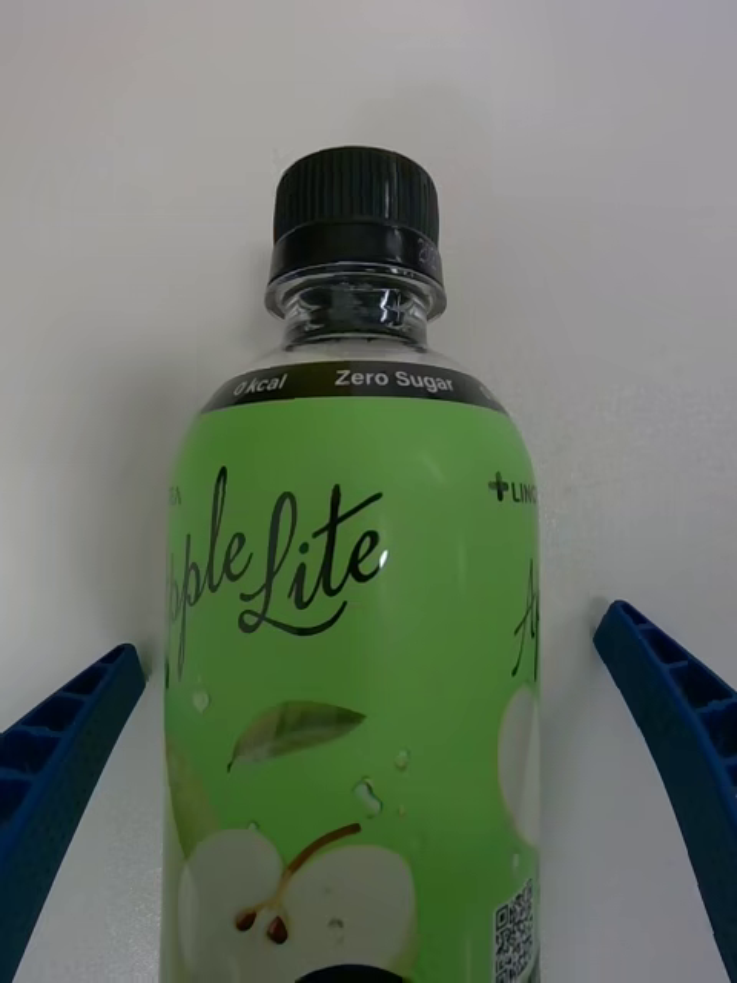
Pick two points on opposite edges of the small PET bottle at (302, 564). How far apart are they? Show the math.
Physical size ~ 5.6 cm
Edges: (168, 564), (538, 565)
Size in pixels = sqrt((538 - 168)**2 + (565 - 564)**2) = 370 px
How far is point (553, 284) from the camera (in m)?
0.139
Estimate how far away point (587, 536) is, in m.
0.136
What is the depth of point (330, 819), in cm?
7.6
